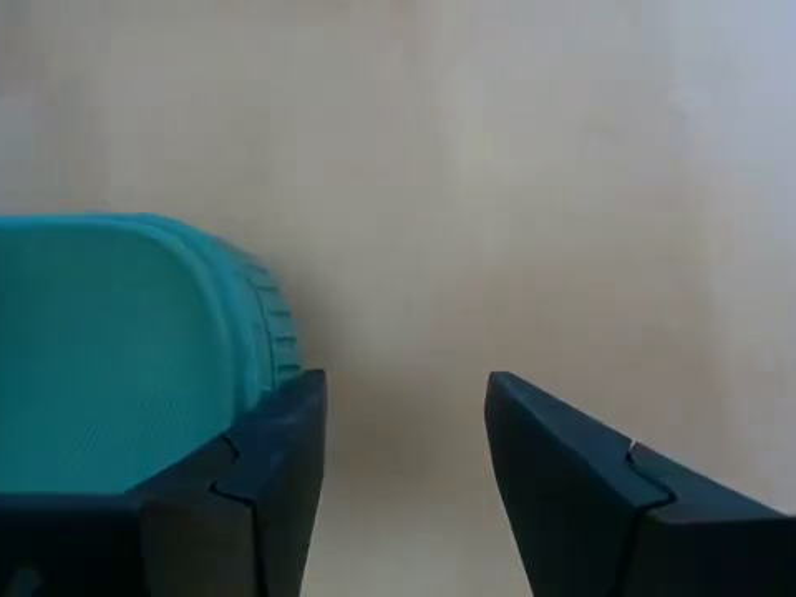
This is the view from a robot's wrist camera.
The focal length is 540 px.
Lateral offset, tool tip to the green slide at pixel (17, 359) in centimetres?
Left: 8.2 centimeters

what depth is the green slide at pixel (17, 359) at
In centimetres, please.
Around 11.4 centimeters

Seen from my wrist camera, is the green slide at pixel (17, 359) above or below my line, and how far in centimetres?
Up: 0.5 centimeters

